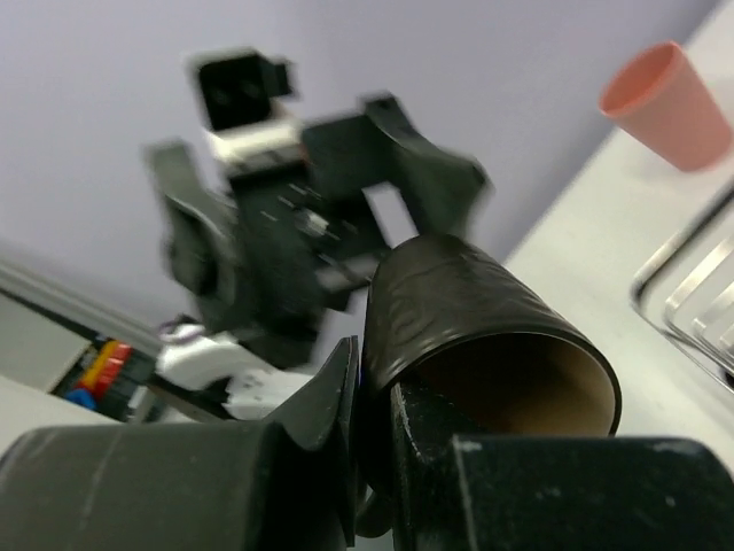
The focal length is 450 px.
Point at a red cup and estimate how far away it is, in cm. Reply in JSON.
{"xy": [658, 100], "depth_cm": 43.2}
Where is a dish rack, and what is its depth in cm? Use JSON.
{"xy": [684, 286], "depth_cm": 43.8}
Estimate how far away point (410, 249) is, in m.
0.161
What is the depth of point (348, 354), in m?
0.128
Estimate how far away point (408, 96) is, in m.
0.638
